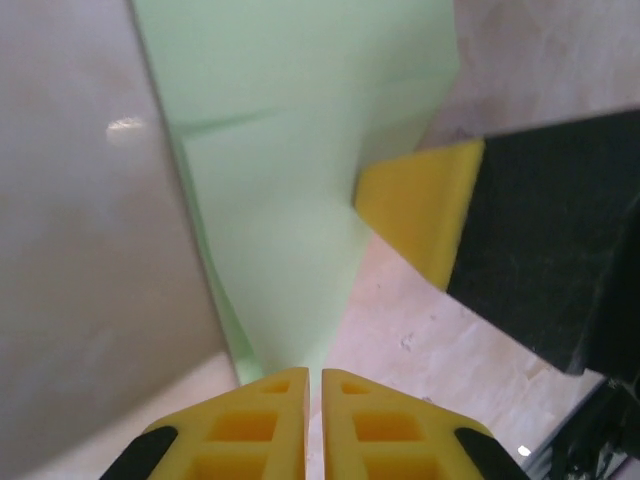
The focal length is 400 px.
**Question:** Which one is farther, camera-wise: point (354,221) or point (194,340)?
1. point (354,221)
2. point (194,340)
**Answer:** 1

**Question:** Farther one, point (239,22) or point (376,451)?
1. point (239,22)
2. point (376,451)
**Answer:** 1

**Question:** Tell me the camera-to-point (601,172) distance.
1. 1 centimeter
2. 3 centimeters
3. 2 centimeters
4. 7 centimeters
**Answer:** 4

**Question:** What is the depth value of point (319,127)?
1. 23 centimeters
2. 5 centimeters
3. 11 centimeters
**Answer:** 3

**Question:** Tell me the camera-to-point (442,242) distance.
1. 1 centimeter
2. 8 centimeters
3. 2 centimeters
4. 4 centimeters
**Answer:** 2

